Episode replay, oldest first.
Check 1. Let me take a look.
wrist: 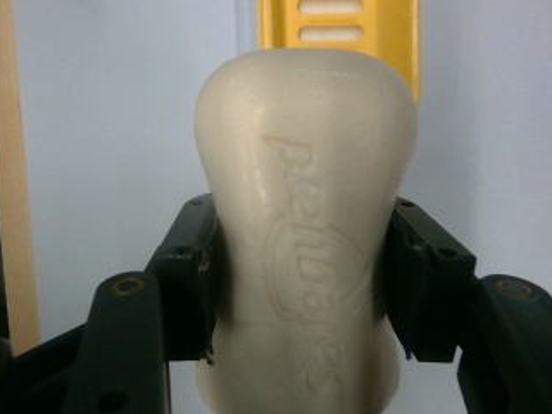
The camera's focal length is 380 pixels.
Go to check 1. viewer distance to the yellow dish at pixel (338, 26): 0.240 m
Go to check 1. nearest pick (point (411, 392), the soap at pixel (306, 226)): the soap at pixel (306, 226)
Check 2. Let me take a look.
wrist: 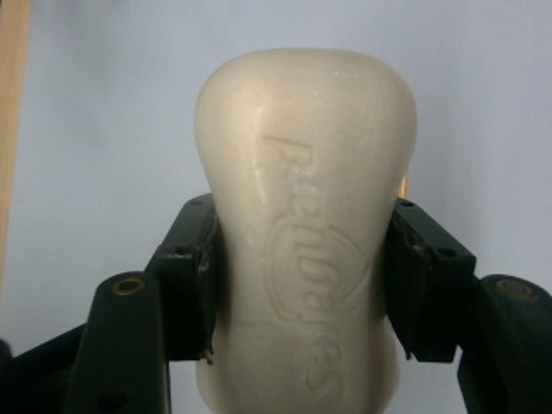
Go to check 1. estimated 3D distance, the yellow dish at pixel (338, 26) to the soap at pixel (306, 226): 0.212 m
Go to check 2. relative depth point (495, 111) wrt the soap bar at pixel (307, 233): 0.206 m
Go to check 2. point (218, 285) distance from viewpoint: 0.078 m
